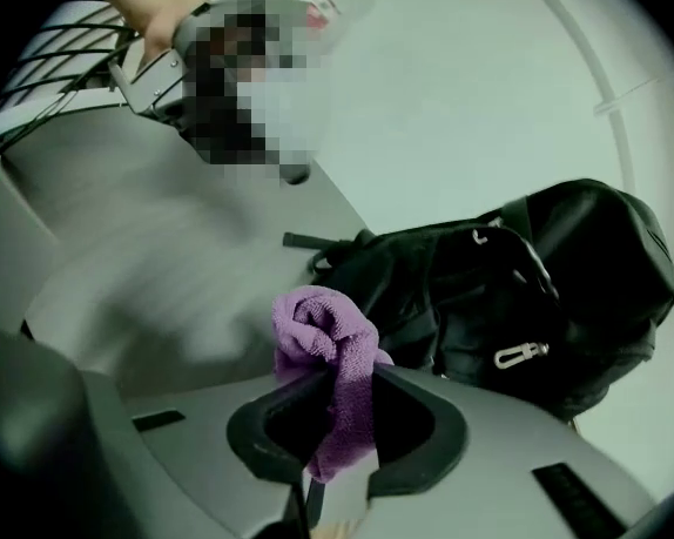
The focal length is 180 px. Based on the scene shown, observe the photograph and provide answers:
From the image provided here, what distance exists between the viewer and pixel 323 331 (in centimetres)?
9.6

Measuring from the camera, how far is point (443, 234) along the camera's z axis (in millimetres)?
180

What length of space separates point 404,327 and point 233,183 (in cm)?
34.4

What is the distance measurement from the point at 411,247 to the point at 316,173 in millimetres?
531

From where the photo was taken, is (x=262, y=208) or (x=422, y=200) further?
(x=422, y=200)

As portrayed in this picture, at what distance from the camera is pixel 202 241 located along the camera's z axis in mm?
194

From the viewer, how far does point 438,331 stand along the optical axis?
5.71 inches

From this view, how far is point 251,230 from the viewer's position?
26.5cm

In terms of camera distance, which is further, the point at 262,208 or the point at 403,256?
the point at 262,208

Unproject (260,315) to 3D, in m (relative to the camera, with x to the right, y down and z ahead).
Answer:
(-0.097, 0.057, 0.211)

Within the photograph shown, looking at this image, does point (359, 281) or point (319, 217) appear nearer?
point (359, 281)

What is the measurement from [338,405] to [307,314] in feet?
0.169

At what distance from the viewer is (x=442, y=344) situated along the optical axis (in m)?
0.139

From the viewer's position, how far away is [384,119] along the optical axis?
0.504 m

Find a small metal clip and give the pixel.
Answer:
[517, 354]

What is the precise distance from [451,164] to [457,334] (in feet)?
2.133

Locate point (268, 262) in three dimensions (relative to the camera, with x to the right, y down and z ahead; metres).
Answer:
(-0.105, -0.011, 0.261)

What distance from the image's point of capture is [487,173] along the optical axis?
0.473 metres
